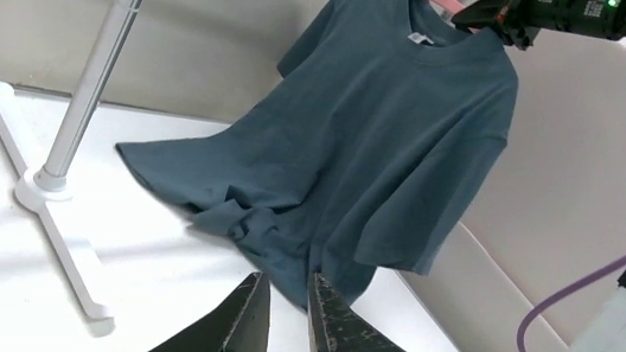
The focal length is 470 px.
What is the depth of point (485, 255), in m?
0.861
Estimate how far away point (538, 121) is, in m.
0.788
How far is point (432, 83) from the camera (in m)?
0.629
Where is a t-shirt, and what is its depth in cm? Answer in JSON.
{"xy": [346, 176], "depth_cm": 71.9}
